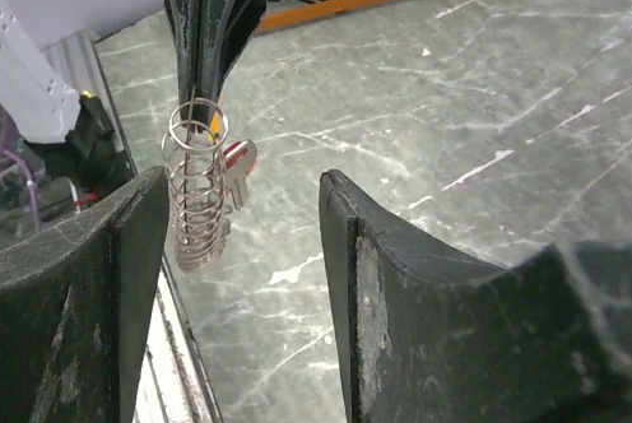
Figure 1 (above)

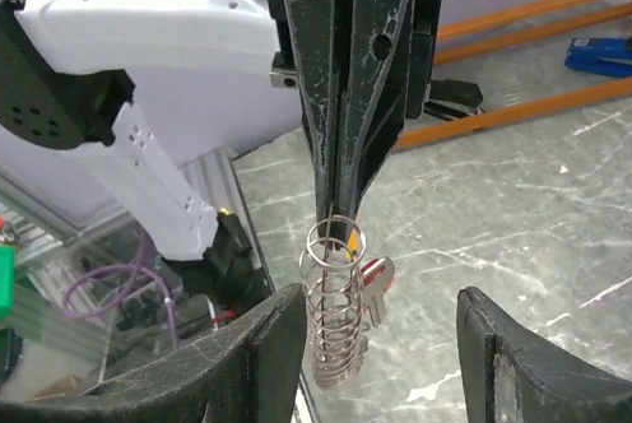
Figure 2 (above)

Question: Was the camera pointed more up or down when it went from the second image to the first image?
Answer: down

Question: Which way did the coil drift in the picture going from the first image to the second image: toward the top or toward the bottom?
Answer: toward the bottom

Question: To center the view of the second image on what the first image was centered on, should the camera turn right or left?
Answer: right

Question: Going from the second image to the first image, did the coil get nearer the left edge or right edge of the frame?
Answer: left edge

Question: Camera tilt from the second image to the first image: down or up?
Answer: down

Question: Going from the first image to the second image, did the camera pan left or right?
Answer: left

